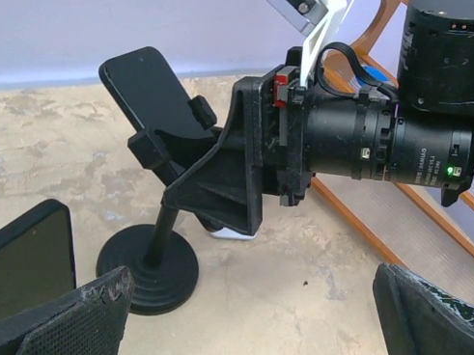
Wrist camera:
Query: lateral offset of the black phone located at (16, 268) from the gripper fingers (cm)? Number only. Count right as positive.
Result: -16.9
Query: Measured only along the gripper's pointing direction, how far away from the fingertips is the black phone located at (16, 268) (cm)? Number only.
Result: 7.1
